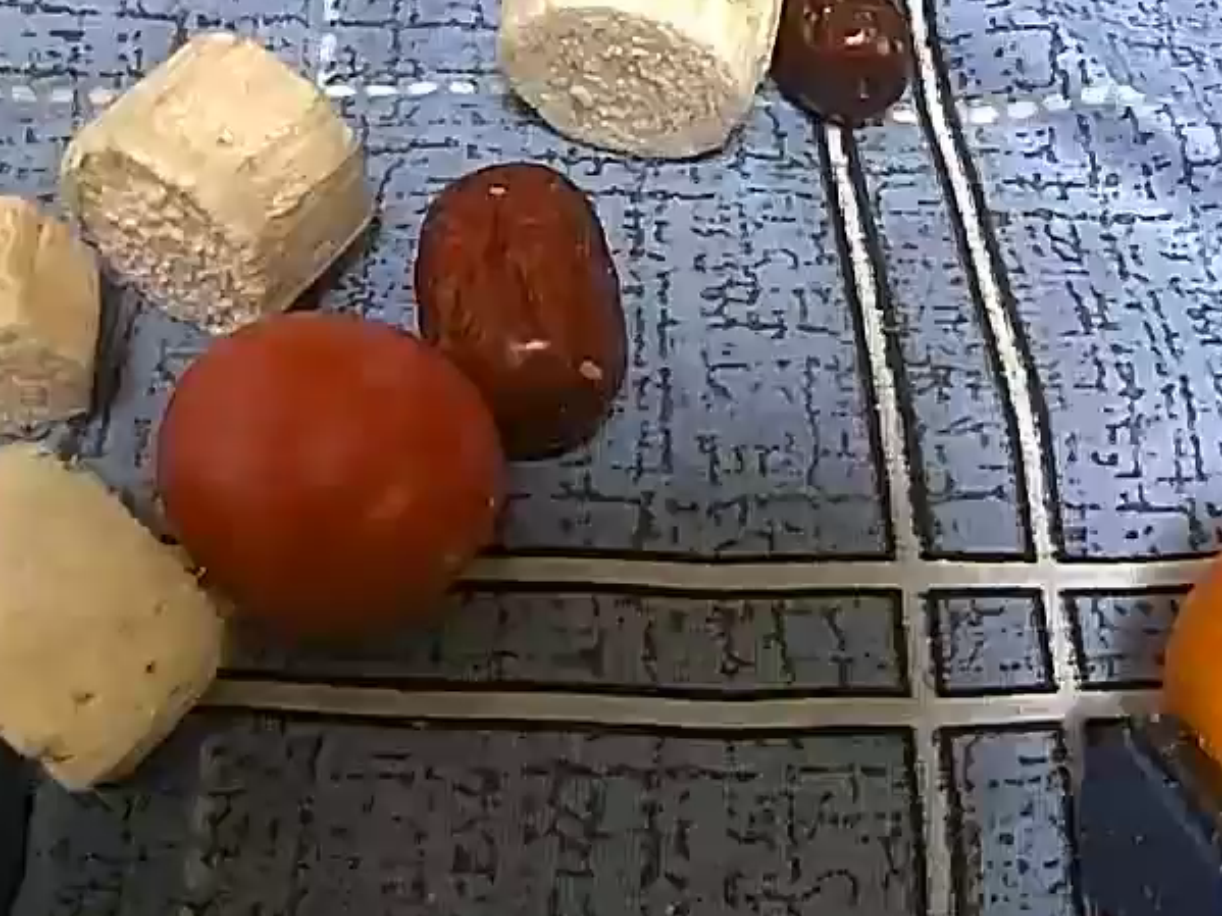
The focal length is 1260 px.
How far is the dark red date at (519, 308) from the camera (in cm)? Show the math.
Actual size ≈ 3.1 cm
Opposite edges: (481, 168), (559, 451)
Size in pixels = √((559 - 481)² + (451 - 168)²) = 294 px
Depth = focal length × actual size / size in pixels = 1260 × 3.1 / 294 = 13.3 cm
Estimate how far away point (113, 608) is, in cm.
9.7
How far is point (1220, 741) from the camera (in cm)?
9.5
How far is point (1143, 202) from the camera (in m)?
0.154
